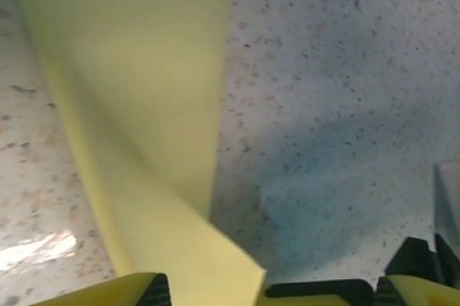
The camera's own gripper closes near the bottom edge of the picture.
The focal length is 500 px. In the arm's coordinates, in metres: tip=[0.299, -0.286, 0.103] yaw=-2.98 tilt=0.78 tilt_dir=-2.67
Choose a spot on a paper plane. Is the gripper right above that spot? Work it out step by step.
Paper plane: pixel (132, 91)
Where the gripper would land: (81, 172)
Gap right in the image ≈ 0.020 m
Gap up in the image ≈ 0.024 m
Image right, in the arm's axes = (cos(yaw), sin(yaw)) = (cos(-2.98), sin(-2.98)) = (-0.987, -0.161)
Image up, in the arm's axes = (-sin(yaw), cos(yaw)) = (0.161, -0.987)
Move = gap right × image right + gap up × image up = 0.020 × (-0.987, -0.161) + 0.024 × (0.161, -0.987) = (-0.016, -0.027) m
New position = tip + move = (0.299, -0.286) + (-0.016, -0.027) = (0.283, -0.313) m
Distance to move = √((-0.016)² + (-0.027)²) = 0.031 m
Lined up (within 0.02 m)? 0.031 ≥ 0.02, so no
